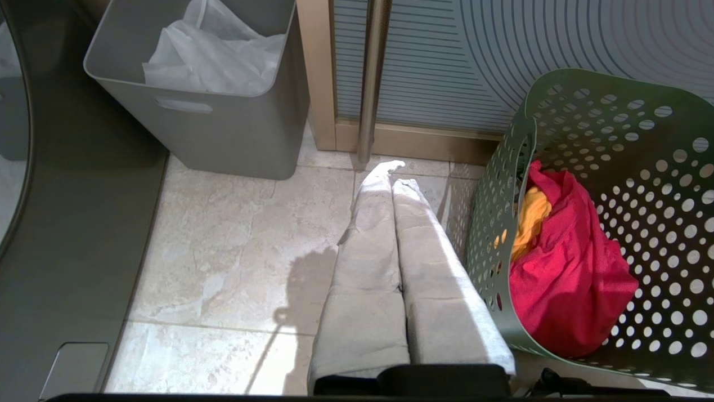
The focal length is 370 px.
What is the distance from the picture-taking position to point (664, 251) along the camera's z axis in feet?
1.72

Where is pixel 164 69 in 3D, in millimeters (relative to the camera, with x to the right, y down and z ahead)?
(-315, -215, 596)

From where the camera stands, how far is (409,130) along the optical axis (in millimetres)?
726

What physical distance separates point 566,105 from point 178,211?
0.71 m

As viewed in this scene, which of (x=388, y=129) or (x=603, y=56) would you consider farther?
(x=388, y=129)

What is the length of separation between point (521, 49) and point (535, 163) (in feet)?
0.79

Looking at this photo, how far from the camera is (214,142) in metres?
0.62

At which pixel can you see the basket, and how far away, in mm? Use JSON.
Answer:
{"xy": [492, 235], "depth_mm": 546}

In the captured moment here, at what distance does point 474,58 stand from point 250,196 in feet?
1.57

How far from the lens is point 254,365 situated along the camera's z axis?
0.64 m

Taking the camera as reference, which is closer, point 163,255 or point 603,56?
point 603,56

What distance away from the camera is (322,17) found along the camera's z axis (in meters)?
0.47

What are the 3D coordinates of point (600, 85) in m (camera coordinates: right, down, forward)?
(0.345, -0.164, 0.516)

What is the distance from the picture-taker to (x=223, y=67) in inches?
23.31

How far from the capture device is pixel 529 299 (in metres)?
0.56

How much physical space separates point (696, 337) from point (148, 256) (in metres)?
0.86

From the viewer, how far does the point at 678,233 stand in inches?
20.17
